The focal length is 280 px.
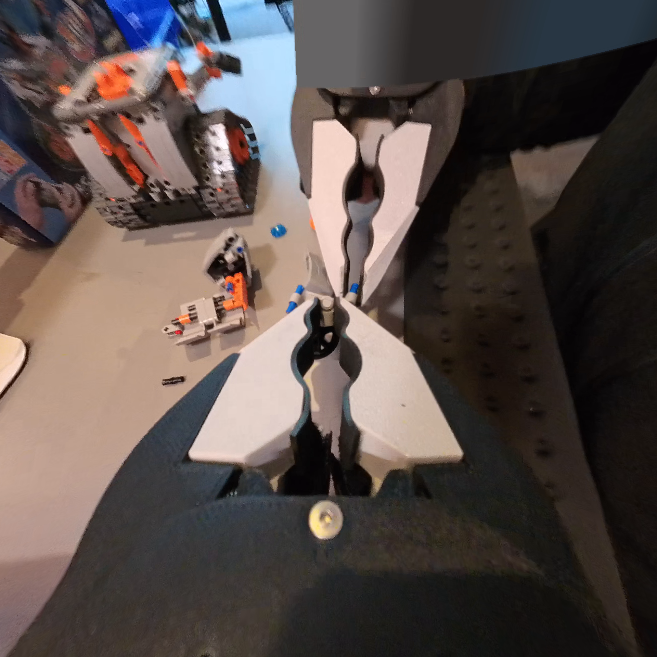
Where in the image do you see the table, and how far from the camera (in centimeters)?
[89,284], 28.9 centimeters

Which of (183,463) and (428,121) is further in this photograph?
(428,121)

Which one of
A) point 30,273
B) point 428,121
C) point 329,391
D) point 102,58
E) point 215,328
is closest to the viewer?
point 428,121

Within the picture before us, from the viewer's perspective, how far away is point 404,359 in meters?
0.092

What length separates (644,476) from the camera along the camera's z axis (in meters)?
0.124

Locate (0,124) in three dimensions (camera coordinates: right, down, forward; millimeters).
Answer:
(-320, -199, 269)

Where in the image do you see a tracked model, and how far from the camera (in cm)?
[160,170], 26.6 cm

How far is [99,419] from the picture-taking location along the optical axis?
21.8 centimetres

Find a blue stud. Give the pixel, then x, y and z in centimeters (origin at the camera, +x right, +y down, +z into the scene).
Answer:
[278, 231], at (-5.1, -9.9, 28.0)

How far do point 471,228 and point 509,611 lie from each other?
246mm

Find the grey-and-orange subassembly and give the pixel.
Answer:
[213, 312]

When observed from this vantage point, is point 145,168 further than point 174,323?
Yes

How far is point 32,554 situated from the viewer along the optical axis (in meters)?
0.180

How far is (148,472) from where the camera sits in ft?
0.198

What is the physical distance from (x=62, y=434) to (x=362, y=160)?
0.302 m

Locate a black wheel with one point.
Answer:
(321, 343)

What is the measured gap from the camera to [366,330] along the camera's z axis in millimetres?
106

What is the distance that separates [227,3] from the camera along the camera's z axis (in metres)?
2.896

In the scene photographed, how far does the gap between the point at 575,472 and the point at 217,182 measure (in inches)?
13.61

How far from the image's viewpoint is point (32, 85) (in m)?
0.290

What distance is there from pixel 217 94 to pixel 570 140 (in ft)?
1.619

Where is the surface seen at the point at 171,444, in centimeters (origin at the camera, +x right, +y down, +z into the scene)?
(-3.7, 2.8, 6.6)
